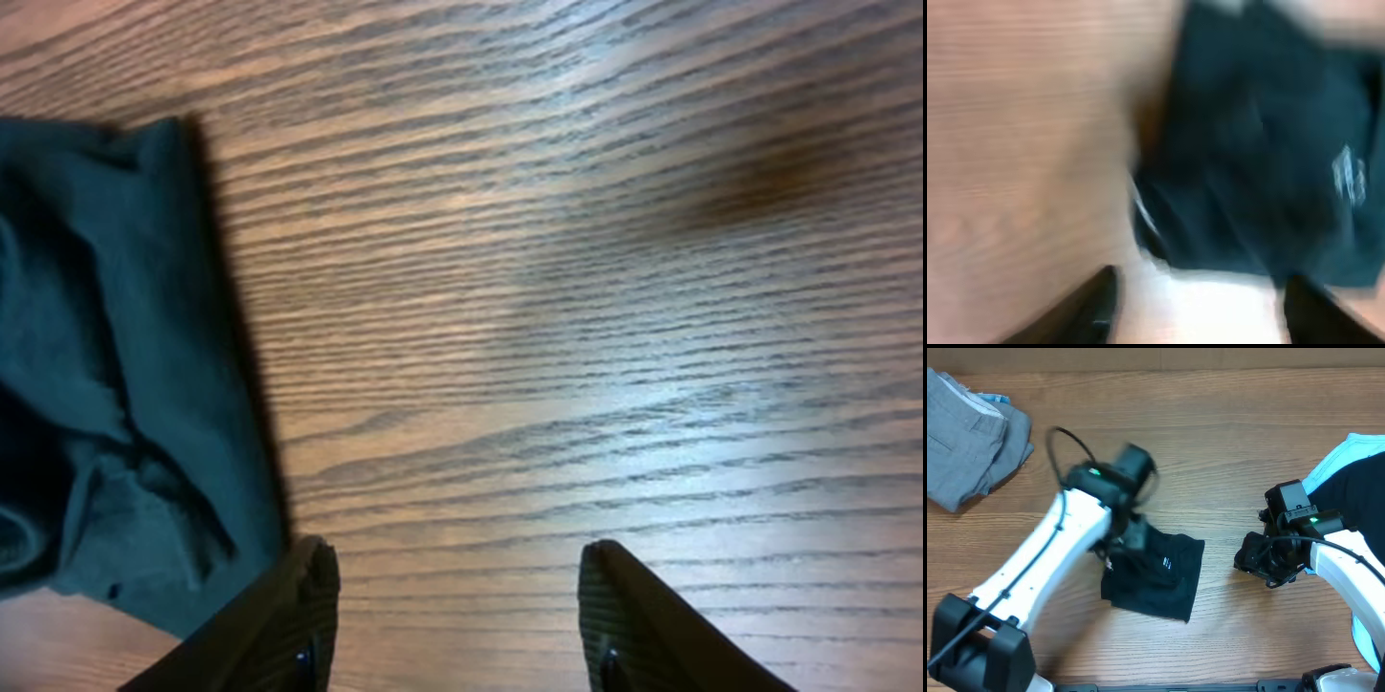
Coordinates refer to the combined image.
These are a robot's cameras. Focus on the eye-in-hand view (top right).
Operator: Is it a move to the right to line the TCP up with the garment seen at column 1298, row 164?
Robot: yes
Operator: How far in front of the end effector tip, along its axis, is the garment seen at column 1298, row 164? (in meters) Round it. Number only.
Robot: 0.09
